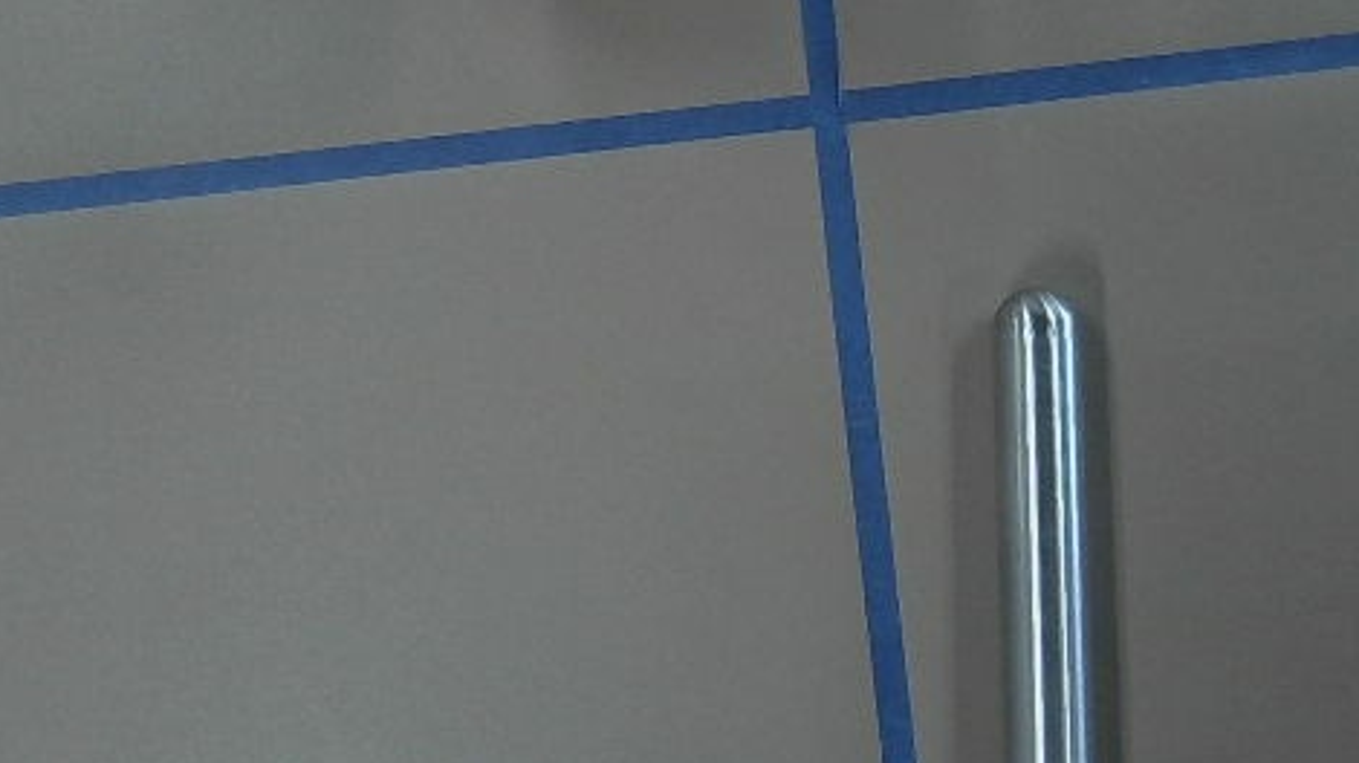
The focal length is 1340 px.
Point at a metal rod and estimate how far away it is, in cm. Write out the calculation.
Location: (1042, 382)
Edge pixels: (1005, 614), (1086, 613)
Apparent size = √((1086 − 1005)² + (614 − 613)²) = 81 px
Physical size ≈ 2.2 cm
Depth = focal length × physical size / apparent size = 1340 × 2.2 / 81 = 36.4 cm
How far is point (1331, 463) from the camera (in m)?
0.389
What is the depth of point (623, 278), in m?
0.400
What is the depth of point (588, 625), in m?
0.399
